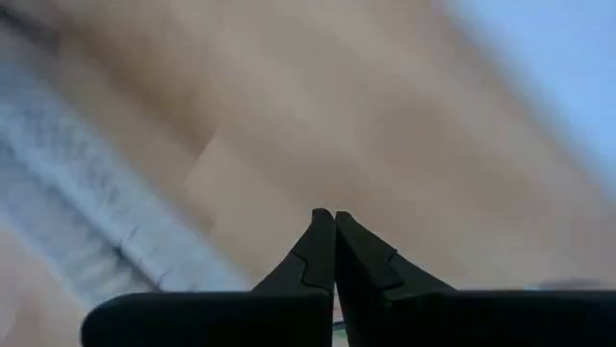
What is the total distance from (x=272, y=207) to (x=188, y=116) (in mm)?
79

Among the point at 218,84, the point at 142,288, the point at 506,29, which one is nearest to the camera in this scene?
the point at 506,29

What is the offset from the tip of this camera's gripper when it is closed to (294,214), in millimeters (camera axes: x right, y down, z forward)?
(-17, 5, 73)

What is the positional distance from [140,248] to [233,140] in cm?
9.9

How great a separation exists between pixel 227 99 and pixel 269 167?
0.05m

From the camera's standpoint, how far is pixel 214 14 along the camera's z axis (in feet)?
0.60

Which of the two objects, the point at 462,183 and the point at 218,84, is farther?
the point at 218,84

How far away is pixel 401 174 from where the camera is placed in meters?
0.16

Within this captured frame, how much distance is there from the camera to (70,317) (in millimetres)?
242

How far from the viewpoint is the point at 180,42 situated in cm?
19.1

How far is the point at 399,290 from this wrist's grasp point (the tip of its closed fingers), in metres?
0.05

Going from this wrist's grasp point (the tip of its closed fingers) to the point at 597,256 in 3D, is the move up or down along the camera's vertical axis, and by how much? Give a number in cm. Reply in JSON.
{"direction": "down", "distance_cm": 2.0}

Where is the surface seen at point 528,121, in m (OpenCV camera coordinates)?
(0.105, -0.025, 0.146)

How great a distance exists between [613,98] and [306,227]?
0.511 feet

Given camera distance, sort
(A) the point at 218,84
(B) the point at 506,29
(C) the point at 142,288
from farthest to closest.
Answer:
(C) the point at 142,288 > (A) the point at 218,84 > (B) the point at 506,29

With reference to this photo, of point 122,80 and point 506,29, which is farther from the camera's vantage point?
point 122,80

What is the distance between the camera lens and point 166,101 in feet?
0.65

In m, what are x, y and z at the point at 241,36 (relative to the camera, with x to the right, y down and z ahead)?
(-0.037, -0.080, 0.180)

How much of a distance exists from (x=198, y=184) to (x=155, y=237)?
0.05 metres

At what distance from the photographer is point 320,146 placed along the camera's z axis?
174mm

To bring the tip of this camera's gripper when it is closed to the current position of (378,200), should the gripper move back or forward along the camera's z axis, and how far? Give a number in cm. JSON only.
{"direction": "forward", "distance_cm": 5.9}

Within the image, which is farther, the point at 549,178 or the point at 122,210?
the point at 122,210

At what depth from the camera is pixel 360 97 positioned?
0.17 m

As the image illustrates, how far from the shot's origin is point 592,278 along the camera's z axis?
5.72 inches

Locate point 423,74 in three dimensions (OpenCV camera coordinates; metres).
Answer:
(0.059, -0.050, 0.156)

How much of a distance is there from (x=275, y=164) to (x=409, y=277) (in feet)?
0.42

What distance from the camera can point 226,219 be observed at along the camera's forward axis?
195mm
